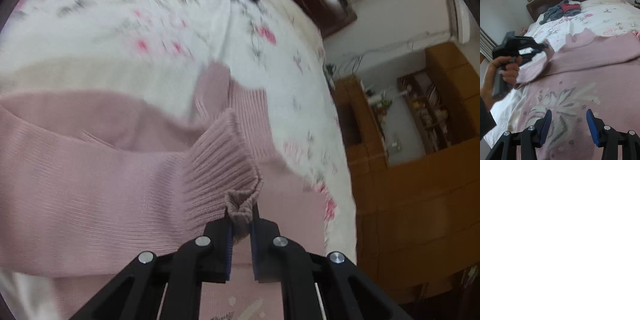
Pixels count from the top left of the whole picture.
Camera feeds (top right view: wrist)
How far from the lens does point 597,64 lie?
0.829ft

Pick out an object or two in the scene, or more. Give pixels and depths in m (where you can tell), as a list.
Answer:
- dusty pink knitted sweater (604, 77): 0.215 m
- floral bedspread (611, 17)

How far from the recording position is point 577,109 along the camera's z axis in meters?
0.20

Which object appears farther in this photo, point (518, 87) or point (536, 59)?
point (536, 59)

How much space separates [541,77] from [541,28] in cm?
87.7

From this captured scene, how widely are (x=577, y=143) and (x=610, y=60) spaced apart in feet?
0.82

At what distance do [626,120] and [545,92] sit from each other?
0.848 ft

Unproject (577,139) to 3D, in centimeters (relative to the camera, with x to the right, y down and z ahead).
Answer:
(3.5, 13.0, 15.7)

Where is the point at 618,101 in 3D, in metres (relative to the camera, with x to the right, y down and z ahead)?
(0.130, 0.046, 0.157)

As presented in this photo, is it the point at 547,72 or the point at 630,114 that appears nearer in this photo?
the point at 630,114

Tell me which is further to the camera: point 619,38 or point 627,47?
point 619,38

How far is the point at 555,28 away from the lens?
2.324ft

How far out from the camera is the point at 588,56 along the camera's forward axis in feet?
0.99

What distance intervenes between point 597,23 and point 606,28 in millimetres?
119

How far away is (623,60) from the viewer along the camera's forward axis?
0.671ft

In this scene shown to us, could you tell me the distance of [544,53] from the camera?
495mm

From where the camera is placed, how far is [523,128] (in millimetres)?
238

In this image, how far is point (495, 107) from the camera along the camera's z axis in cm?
41.7
